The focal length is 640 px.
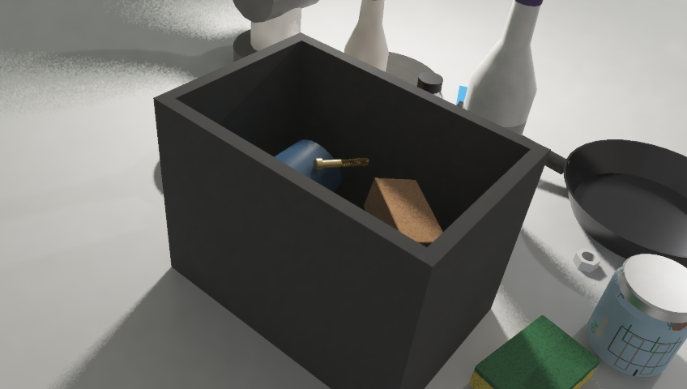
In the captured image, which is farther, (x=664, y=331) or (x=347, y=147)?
(x=347, y=147)

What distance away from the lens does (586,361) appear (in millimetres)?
637

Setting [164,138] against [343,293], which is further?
[164,138]

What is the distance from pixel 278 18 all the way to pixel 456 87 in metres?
0.320

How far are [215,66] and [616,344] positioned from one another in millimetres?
739

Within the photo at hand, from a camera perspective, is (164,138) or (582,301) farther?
(582,301)

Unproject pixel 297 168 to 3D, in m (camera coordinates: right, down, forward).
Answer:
(-0.044, -0.025, 0.622)

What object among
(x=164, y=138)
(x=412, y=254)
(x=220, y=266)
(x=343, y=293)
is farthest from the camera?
(x=220, y=266)

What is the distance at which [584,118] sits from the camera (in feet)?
3.453

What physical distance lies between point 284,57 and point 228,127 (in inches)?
3.84

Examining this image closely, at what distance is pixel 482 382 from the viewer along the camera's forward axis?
61.8cm

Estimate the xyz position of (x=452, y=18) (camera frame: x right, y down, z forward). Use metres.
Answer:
(0.221, -0.358, 1.305)

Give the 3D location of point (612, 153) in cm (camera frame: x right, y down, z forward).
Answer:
(38.9, -5.9, 92.9)

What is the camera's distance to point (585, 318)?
0.720m

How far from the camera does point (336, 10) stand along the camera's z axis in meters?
1.278

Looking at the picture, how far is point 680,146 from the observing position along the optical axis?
40.02 inches

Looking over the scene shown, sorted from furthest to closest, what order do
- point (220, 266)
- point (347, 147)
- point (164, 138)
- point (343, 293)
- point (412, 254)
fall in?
point (347, 147)
point (220, 266)
point (164, 138)
point (343, 293)
point (412, 254)

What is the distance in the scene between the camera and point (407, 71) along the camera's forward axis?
109.5cm

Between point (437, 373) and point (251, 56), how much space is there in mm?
371

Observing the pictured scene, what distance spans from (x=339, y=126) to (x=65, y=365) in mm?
368

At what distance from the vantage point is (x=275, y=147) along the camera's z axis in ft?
2.456

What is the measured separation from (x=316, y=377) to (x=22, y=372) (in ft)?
0.903

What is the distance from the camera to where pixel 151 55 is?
1.072 meters
